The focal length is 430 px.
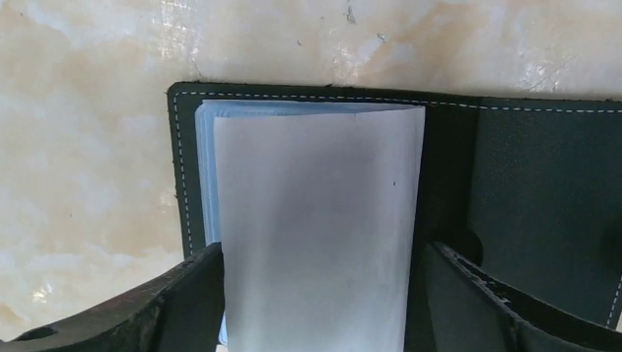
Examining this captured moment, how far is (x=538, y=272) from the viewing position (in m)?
0.14

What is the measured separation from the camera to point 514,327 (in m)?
0.08

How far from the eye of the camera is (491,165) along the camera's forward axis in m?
0.13

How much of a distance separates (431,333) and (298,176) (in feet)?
0.27

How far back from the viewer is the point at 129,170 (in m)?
0.16

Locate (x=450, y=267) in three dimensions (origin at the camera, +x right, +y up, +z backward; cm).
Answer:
(3.9, -2.6, -11.7)

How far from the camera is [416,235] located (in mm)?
142

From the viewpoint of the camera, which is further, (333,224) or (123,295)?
(333,224)

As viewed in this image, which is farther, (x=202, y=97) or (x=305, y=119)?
(x=202, y=97)

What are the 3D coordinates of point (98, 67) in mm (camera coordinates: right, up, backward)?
(-73, 37, -152)

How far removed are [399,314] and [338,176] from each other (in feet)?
0.18

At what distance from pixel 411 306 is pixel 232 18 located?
0.382 ft

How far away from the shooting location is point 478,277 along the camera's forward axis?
10.5 cm

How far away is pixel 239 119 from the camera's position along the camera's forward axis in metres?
0.12

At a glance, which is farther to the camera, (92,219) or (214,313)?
(92,219)

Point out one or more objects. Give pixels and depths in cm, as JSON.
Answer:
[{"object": "card holder", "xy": [551, 179], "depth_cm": 12.7}]

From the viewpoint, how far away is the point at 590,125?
0.12m

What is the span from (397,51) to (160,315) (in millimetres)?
99
